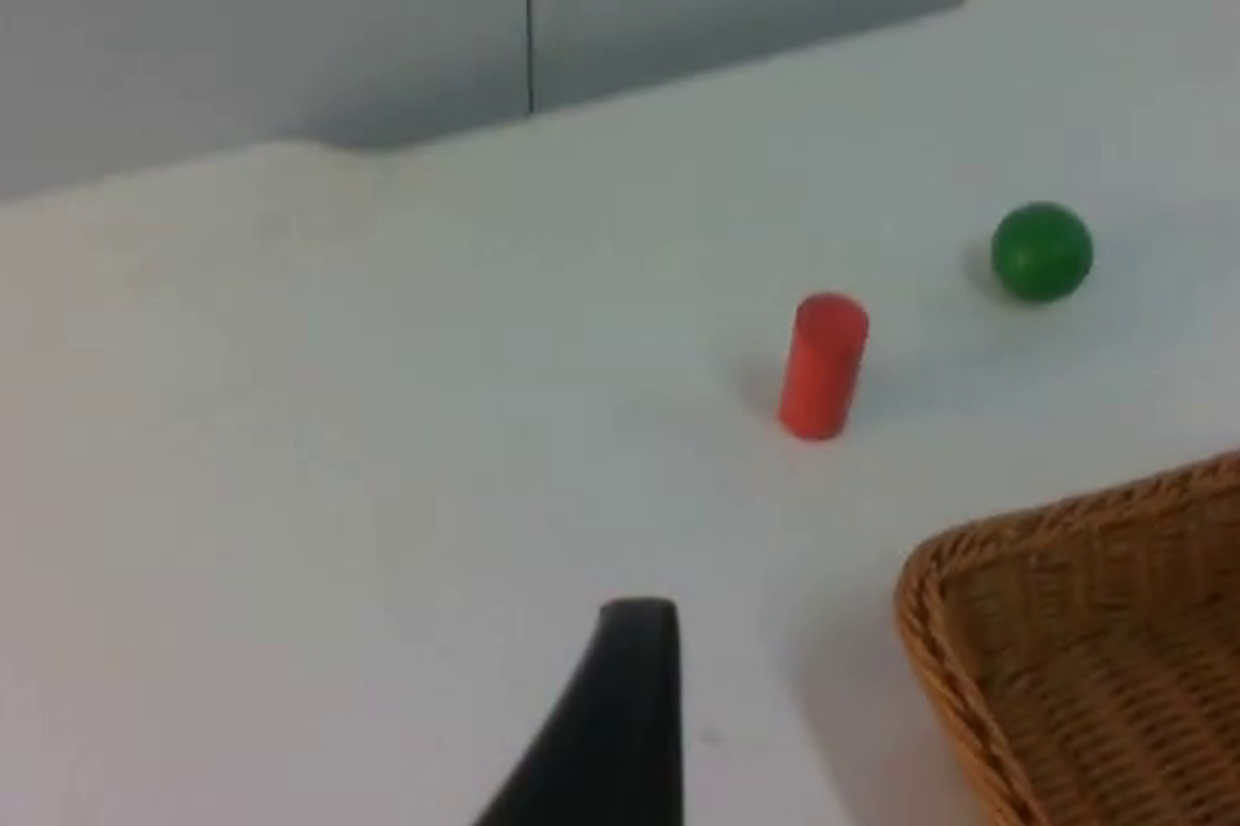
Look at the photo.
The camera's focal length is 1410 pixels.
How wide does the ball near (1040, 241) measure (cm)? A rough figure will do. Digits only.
4
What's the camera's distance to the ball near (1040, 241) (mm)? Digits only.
641
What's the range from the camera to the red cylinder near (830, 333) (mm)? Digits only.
568
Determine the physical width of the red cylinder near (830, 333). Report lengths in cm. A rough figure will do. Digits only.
3
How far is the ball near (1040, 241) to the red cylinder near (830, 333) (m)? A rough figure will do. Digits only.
0.13
